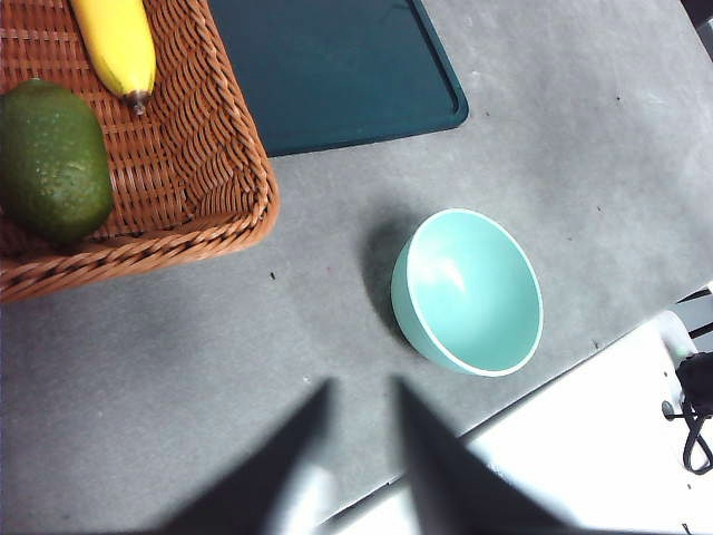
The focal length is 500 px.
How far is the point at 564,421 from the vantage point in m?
0.427

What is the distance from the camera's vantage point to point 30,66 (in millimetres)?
293

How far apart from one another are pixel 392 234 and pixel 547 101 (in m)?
0.298

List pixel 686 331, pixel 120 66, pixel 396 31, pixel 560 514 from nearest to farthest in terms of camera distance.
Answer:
pixel 120 66, pixel 560 514, pixel 396 31, pixel 686 331

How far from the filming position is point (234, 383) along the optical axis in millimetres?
302

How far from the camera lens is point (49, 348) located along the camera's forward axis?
262mm

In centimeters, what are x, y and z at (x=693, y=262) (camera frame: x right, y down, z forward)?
(40.0, -0.7, 62.0)

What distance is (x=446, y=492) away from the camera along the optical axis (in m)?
0.074

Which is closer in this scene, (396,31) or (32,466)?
(32,466)

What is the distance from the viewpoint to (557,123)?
0.569 m

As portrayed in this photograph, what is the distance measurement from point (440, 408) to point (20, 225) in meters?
0.283

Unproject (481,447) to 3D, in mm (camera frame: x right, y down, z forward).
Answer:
(87, 134, 378)

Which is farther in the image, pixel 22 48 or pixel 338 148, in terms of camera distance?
pixel 338 148

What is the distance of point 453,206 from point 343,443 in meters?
0.226

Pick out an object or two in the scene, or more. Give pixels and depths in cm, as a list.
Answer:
- banana (118,44): 28.6 cm

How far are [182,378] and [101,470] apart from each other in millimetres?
59

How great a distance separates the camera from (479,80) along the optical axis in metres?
0.523

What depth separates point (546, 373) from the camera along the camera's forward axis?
1.429ft
